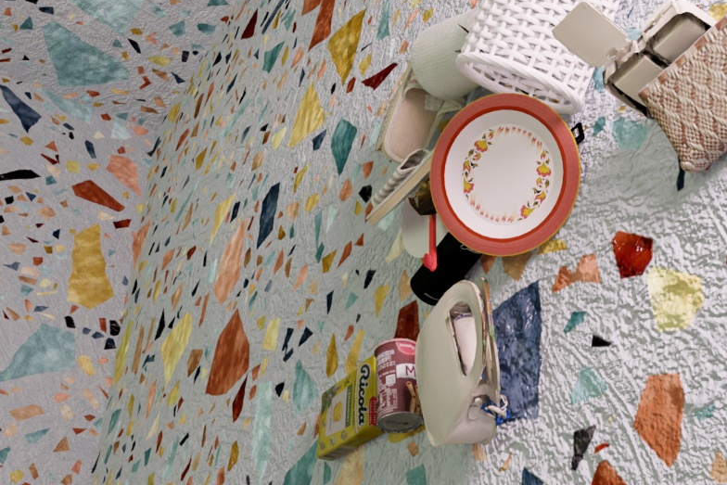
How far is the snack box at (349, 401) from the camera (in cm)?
138.3
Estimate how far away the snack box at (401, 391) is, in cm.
127.1
